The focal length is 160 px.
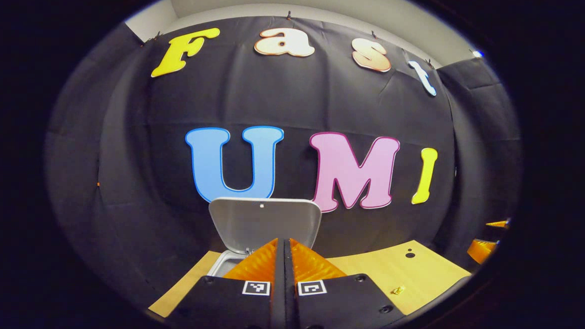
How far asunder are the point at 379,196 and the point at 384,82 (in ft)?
1.700

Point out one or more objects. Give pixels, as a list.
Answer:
- small crumpled yellow paper [398, 290]
- raised lid [265, 223]

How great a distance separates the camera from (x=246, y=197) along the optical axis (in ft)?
1.701

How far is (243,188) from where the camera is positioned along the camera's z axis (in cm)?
51.3

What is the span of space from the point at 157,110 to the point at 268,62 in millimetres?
490

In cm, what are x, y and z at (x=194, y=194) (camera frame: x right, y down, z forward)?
(-36.1, 12.7, 50.5)

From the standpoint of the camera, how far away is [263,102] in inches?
18.72

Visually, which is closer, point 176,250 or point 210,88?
point 210,88

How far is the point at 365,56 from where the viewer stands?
1.522ft

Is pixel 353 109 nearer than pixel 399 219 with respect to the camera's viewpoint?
Yes

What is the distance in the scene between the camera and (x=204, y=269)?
459 millimetres

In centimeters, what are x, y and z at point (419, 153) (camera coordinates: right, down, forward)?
(55.2, -5.4, 53.2)

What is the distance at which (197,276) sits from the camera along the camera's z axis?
0.399m

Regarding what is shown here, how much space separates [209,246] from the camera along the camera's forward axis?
0.555m

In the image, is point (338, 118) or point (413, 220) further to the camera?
point (413, 220)

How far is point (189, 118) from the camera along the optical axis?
459mm

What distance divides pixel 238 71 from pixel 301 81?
0.224 meters

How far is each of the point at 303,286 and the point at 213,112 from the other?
1.827 feet
